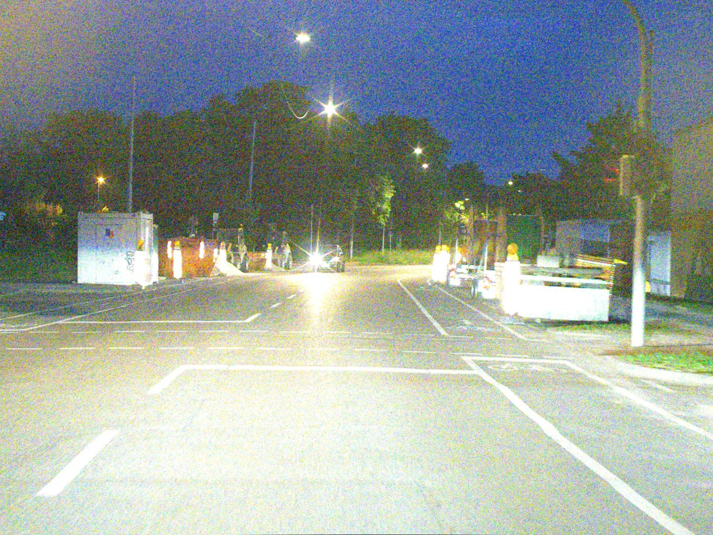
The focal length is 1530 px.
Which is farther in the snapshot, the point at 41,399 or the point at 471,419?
the point at 41,399

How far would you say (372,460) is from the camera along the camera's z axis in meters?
10.4

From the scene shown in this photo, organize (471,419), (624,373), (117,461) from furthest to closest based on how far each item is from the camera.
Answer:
(624,373) → (471,419) → (117,461)

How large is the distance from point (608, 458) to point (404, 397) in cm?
386

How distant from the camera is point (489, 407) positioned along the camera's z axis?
13.7 m

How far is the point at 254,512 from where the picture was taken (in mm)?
8382

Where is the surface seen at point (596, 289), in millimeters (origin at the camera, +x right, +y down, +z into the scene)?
(5154, 458, 32793)

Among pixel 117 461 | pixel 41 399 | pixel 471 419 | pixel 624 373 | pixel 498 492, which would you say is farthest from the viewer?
pixel 624 373

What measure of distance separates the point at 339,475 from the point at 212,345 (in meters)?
10.6

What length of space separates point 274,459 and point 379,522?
2.33 m

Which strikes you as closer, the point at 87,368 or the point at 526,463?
the point at 526,463

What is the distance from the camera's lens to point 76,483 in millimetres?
9383

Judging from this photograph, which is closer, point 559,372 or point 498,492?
point 498,492

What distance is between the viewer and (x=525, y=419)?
1301 cm

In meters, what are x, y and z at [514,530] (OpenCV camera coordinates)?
(0.83, 1.37, 7.99)

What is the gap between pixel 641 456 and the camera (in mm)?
11000

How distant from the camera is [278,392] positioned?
14695mm

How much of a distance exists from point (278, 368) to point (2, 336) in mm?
6586

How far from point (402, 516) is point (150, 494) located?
1.58 m

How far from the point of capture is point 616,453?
11.1 m

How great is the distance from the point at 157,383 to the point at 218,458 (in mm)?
5106

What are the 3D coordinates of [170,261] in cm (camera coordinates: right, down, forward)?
(-718, -22, 5893)

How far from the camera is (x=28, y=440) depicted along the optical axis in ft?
36.7
